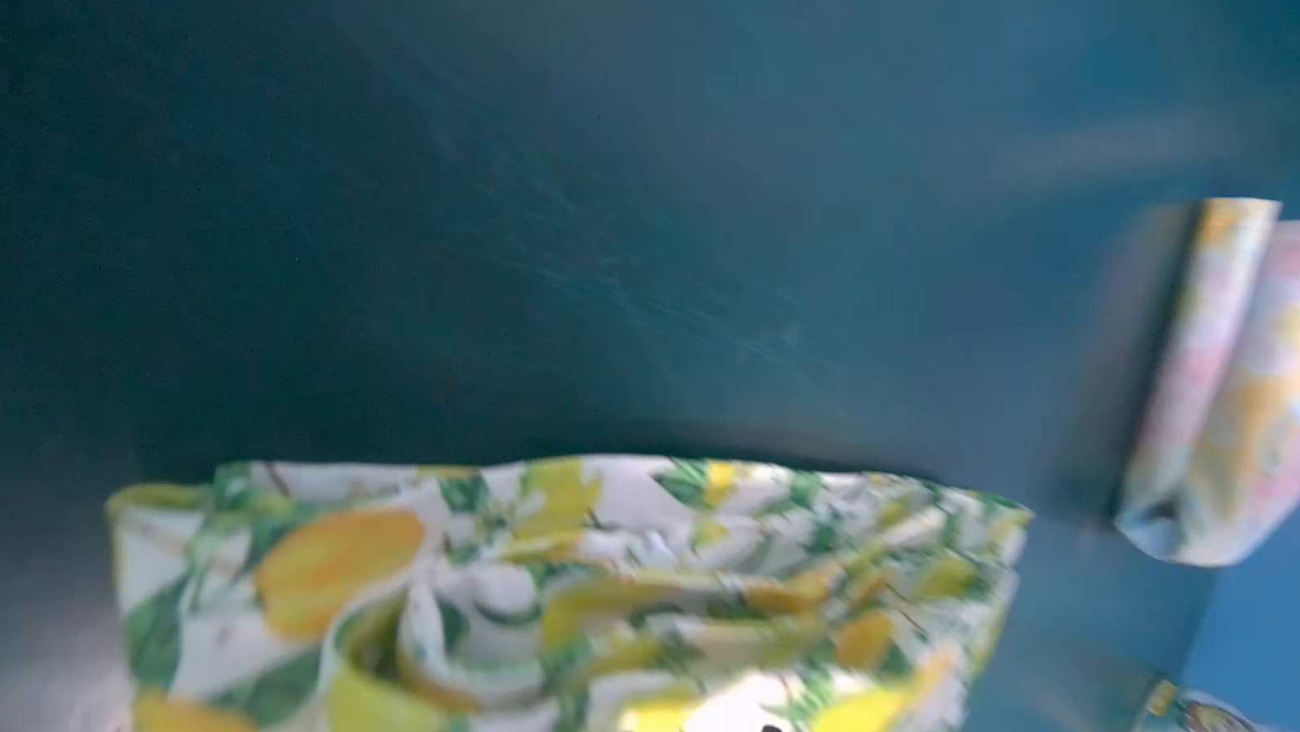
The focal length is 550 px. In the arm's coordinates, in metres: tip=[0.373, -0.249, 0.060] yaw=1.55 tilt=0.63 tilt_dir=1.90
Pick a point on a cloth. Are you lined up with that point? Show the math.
Cloth: pixel (1262, 357)
Where the gripper would land, going straight down: (630, 630)
Offset right in the picture ≈ 0.336 m
Offset up in the picture ≈ 0.022 m
Picture right, in the arm's axes = (cos(yaw), sin(yaw)) = (cos(1.55), sin(1.55)) = (0.021, 1.000)
Picture up, in the arm's axes = (-sin(yaw), cos(yaw)) = (-1.000, 0.021)
Move = offset right × picture right + offset up × picture up = 0.336 × (0.021, 1.000) + 0.022 × (-1.000, 0.021) = (-0.015, 0.336) m
New position = tip + move = (0.373, -0.249) + (-0.015, 0.336) = (0.358, 0.087) m
Distance to move = √((-0.015)² + 0.336²) = 0.336 m
Lined up (within 0.02 m)? 0.336 ≥ 0.02, so no
